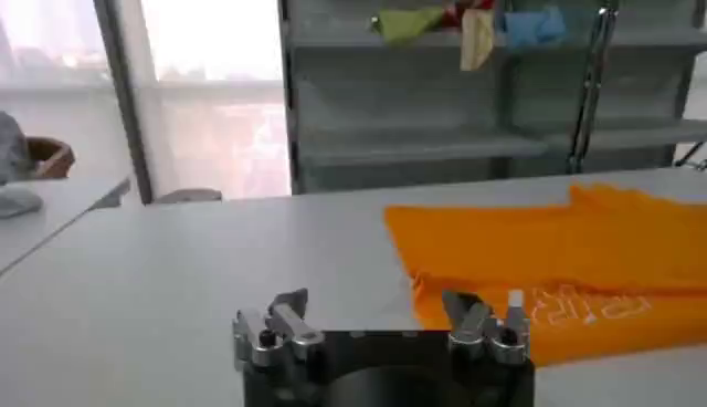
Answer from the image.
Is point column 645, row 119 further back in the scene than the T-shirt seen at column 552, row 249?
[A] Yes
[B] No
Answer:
A
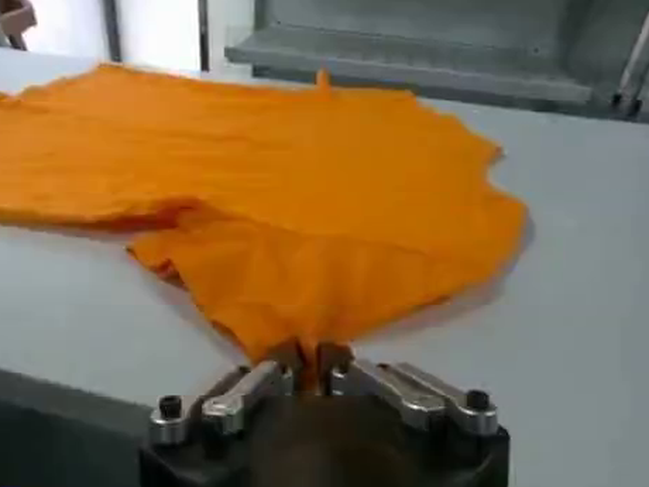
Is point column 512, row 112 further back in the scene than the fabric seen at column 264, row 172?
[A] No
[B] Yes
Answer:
B
